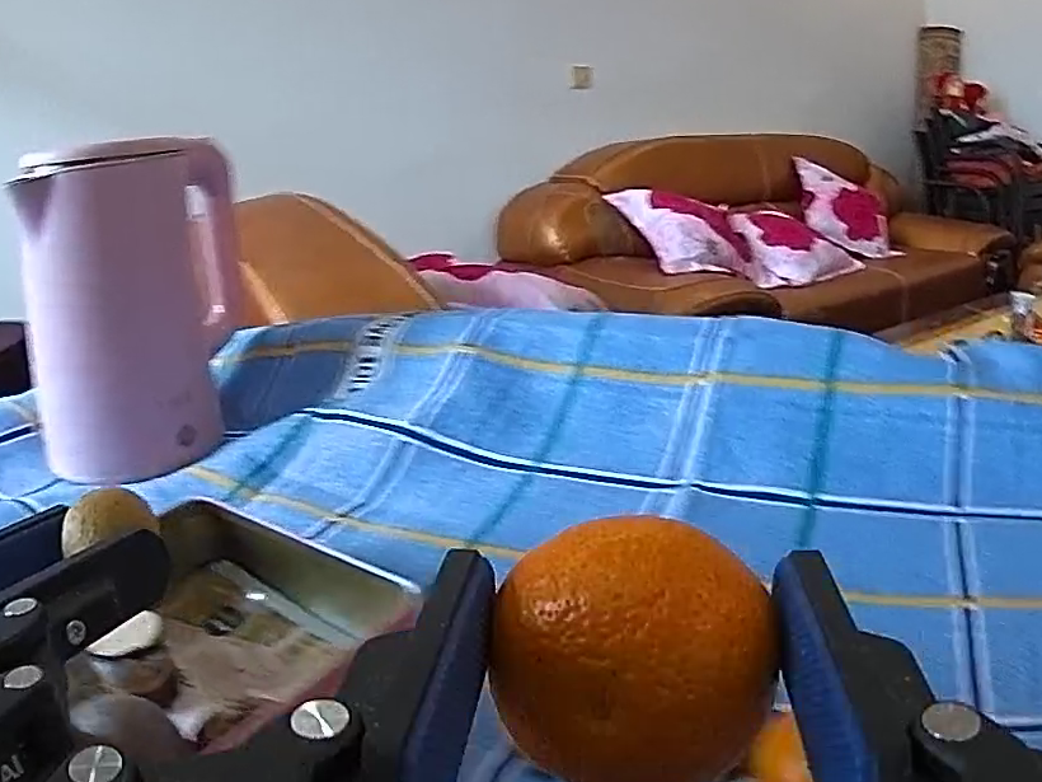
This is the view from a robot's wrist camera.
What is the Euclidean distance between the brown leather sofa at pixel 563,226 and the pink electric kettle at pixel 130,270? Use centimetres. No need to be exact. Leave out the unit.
214
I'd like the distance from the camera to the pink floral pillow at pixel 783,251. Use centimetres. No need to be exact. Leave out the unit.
258
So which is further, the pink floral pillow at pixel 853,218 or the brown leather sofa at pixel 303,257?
pink floral pillow
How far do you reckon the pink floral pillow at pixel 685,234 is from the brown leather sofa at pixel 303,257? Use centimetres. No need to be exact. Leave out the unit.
140
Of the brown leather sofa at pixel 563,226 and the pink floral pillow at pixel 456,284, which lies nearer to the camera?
pink floral pillow
